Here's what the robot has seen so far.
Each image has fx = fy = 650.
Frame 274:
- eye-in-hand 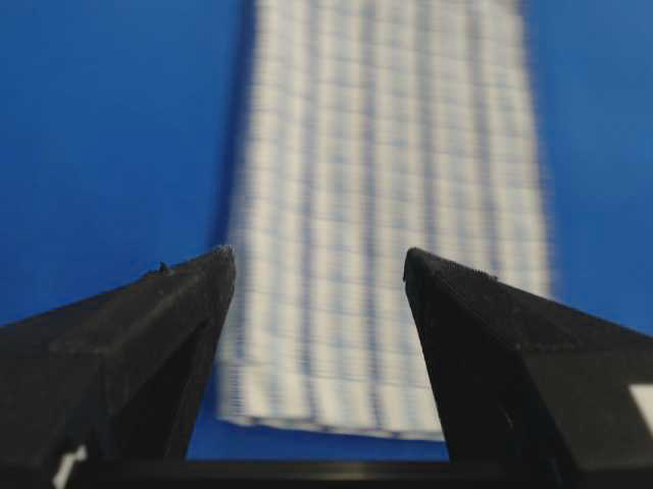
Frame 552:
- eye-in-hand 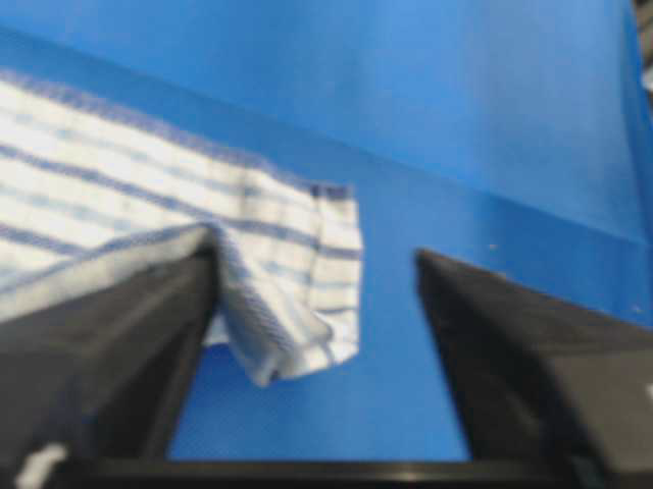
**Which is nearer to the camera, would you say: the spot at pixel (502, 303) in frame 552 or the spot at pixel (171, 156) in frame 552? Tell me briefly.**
Should be the spot at pixel (502, 303) in frame 552.

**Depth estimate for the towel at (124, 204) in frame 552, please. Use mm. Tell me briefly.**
About 214 mm.

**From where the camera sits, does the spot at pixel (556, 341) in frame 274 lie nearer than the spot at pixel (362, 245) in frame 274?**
yes

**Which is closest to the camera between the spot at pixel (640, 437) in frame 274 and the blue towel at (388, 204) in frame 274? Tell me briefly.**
The closer one is the spot at pixel (640, 437) in frame 274.

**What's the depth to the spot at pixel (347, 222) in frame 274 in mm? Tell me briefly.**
276 mm from the camera.

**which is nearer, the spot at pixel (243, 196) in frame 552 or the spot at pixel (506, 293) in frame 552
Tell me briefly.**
Closer: the spot at pixel (506, 293) in frame 552

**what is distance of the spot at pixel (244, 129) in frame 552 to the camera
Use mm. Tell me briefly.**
256 mm from the camera.

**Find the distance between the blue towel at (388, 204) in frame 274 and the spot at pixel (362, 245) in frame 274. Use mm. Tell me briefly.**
Somewhere around 24 mm.

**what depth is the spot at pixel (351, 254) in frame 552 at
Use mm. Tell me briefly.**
Its depth is about 237 mm.

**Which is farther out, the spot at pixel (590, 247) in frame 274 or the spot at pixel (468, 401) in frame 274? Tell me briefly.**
That would be the spot at pixel (590, 247) in frame 274.

